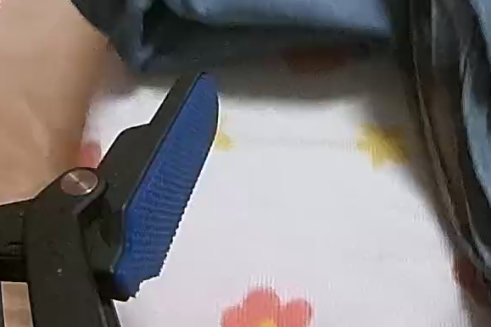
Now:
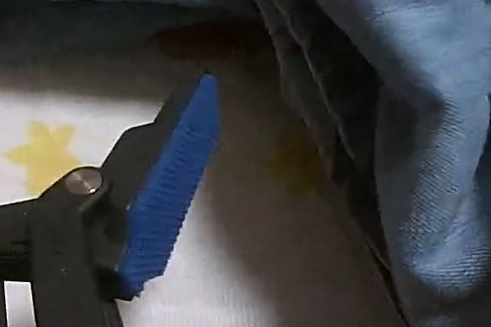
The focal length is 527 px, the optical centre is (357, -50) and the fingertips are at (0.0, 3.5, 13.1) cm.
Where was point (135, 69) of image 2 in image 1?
[271, 77]
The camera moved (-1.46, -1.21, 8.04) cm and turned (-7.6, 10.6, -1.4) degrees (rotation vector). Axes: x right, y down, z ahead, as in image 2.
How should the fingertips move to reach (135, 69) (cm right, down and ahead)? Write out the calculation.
Same point in image 1: (271, 77)
Lens distortion: too large to triangulate
Depth by eye ≈ 15.7 cm
Right of the camera ≈ -7.2 cm
Down from the camera ≈ 3.9 cm
Offset = (right, down, depth) − fingertips = (-7.2, 3.9, 15.7) − (0.0, 3.5, 13.1) = (-7.2, 0.4, 2.6) cm
If I closed now, would that point be between the fingertips? no
